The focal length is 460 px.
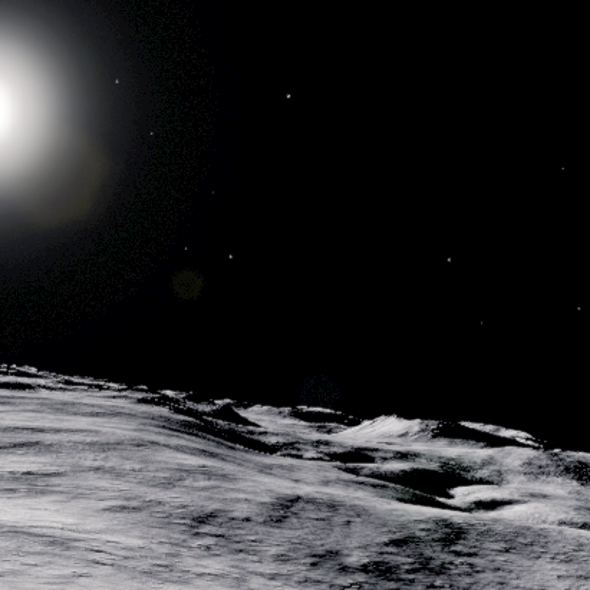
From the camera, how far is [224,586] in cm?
2465

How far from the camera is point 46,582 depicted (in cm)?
1762

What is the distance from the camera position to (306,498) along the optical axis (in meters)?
56.9

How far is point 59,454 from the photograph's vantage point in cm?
6187

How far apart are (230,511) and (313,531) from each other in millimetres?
8518

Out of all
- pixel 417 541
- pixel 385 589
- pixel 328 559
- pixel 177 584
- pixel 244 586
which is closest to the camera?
pixel 177 584

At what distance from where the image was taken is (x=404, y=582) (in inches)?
1373

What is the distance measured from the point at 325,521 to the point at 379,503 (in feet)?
64.5

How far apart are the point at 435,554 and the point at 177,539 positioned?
25.4m

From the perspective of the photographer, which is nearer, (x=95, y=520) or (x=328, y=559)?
(x=95, y=520)

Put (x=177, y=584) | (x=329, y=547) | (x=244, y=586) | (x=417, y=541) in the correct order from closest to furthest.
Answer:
(x=177, y=584), (x=244, y=586), (x=329, y=547), (x=417, y=541)

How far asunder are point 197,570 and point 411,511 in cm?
4179

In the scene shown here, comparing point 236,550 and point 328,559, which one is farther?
point 328,559

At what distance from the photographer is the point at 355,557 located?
1504 inches

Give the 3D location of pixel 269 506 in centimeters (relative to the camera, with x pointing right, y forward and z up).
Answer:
(-311, 4983, -2414)

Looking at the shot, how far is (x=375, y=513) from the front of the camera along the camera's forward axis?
5563 cm

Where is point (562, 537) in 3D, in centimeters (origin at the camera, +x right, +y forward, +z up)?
(3259, 5858, -3058)

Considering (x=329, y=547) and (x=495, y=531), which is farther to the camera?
(x=495, y=531)

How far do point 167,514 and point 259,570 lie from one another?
12.7m

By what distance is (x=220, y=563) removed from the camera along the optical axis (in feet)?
97.4

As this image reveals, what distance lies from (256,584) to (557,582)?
30908mm

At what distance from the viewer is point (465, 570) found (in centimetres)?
4059

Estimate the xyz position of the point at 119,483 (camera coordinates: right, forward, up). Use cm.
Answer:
(-2028, 4918, -2195)
